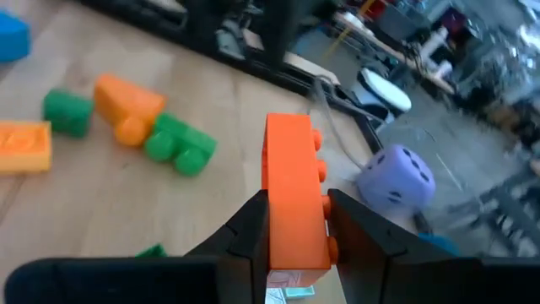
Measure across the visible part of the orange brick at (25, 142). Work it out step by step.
True span ≈ 3.6 cm
Opposite edges: (25, 122), (25, 171)
Span in pixels = 171 − 122 = 49 px
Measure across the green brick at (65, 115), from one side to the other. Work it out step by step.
True span ≈ 3.5 cm
Opposite edges: (61, 133), (72, 94)
Span in pixels = √((72 − 61)² + (133 − 94)²) = 41 px
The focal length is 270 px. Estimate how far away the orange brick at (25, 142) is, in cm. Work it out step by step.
Depth = focal length × true span / span in pixels = 270 × 3.6 / 49 = 19.8 cm
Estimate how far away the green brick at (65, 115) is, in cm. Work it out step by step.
Depth = focal length × true span / span in pixels = 270 × 3.5 / 41 = 23.0 cm
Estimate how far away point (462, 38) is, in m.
3.73
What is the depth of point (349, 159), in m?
0.48
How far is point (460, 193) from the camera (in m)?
2.94
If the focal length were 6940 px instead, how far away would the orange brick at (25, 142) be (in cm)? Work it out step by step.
Depth = focal length × true span / span in pixels = 6940 × 3.6 / 49 = 509.9 cm
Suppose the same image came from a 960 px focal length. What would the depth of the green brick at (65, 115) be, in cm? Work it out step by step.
Depth = focal length × true span / span in pixels = 960 × 3.5 / 41 = 82.0 cm
